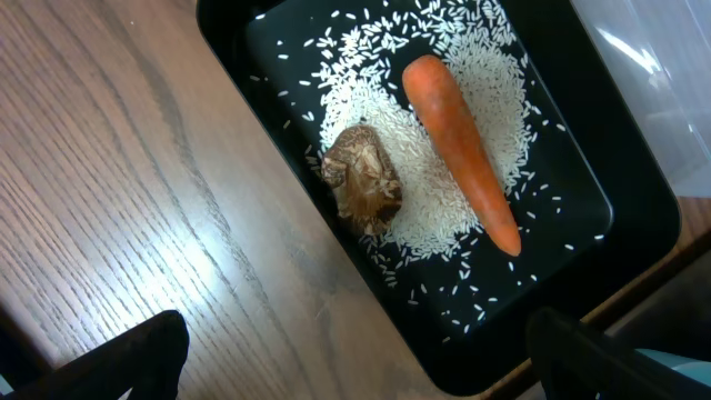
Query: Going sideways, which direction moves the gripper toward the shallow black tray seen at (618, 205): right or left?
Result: right
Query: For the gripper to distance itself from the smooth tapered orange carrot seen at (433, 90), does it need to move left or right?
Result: left
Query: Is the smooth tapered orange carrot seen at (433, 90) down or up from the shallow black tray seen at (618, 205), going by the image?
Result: up
